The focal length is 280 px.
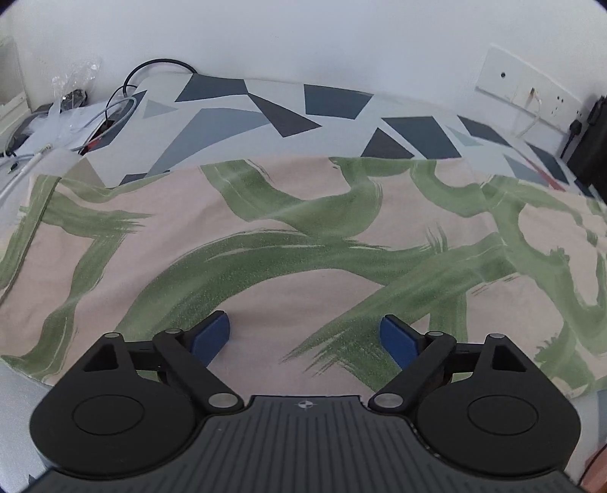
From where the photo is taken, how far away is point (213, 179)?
232 mm

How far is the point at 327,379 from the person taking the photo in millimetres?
143

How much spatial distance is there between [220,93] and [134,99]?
5.42 inches

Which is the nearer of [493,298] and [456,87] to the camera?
[493,298]

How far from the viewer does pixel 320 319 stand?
0.541 feet

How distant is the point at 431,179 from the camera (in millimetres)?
265

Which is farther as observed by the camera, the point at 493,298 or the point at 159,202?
the point at 159,202

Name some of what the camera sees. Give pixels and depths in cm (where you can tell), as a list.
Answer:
- patterned table (334,102): 35.0 cm
- plastic bag (76,113)

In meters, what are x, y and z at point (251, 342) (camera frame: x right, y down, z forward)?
(-0.030, 0.053, 0.154)

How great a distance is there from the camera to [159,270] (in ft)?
0.572

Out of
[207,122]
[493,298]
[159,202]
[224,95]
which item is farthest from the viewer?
[224,95]

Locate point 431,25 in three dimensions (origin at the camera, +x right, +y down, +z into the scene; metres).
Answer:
(0.192, -0.342, 0.294)

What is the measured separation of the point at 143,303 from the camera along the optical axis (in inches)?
6.28

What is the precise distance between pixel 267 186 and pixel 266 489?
0.219 meters

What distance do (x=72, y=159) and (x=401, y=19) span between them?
48.8cm

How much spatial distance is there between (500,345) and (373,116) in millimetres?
334

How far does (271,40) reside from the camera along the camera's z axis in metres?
0.337

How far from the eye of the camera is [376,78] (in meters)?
0.384
